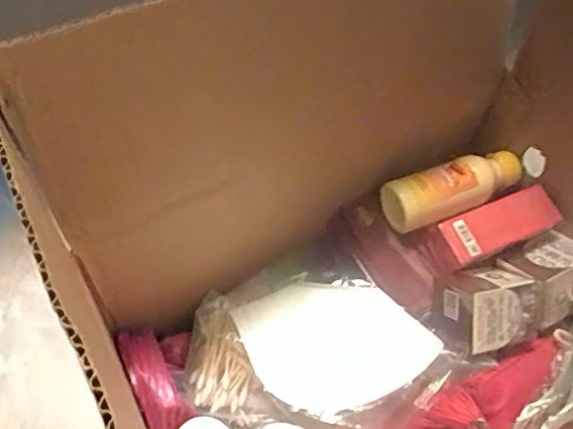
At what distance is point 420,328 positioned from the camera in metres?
0.42

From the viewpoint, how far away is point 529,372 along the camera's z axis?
424mm

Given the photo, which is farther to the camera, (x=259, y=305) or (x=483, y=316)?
(x=259, y=305)

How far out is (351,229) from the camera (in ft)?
1.61

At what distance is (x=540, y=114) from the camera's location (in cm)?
42.6

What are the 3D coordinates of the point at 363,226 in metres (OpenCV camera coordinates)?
(0.064, 0.010, 0.487)

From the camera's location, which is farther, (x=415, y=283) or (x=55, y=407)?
(x=55, y=407)

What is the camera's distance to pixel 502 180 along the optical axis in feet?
1.54

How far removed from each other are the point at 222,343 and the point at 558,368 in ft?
0.79

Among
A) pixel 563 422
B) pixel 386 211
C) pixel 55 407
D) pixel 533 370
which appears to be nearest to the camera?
pixel 563 422

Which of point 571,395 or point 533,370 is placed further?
point 533,370

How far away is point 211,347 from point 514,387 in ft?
0.72

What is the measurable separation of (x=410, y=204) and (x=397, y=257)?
45 millimetres

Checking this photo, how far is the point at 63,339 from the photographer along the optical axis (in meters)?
0.58

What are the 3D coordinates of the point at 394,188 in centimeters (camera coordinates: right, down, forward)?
(8.3, -2.0, 45.3)

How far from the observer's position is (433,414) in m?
0.40

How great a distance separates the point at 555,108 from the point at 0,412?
0.53 metres

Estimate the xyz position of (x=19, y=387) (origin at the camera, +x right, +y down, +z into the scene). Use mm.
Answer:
(-247, 160, 546)

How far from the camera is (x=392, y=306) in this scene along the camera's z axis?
1.433 ft

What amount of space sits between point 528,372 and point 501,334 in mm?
38

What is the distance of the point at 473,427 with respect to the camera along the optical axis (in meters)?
0.39

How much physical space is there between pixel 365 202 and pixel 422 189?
0.191 ft

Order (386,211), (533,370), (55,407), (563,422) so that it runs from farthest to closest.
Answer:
1. (55,407)
2. (386,211)
3. (533,370)
4. (563,422)
